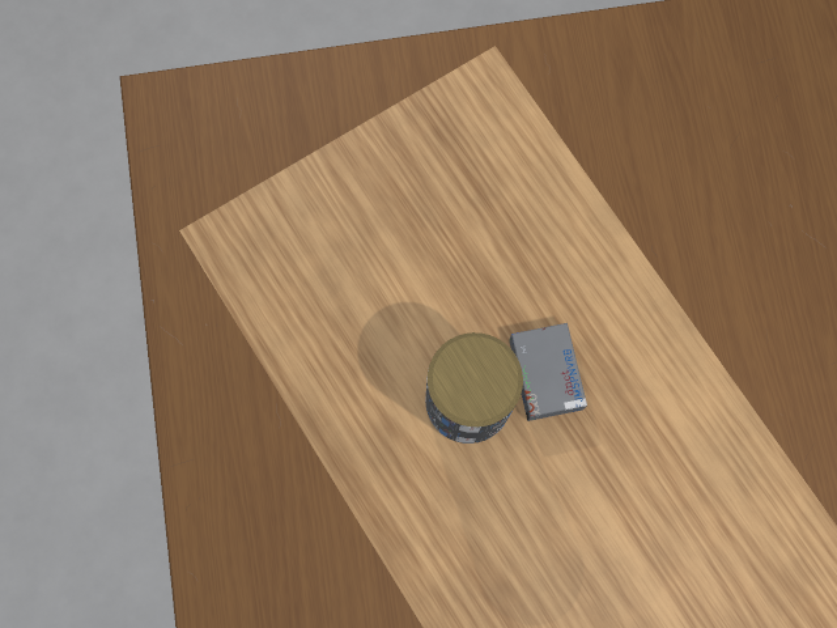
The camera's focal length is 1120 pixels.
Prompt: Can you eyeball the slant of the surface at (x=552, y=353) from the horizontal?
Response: 0 degrees.

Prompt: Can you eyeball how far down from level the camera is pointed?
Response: 76 degrees.

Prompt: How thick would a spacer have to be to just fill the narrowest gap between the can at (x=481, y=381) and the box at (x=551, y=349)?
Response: 0.9 cm.

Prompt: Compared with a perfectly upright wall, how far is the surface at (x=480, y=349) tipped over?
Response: 90 degrees.

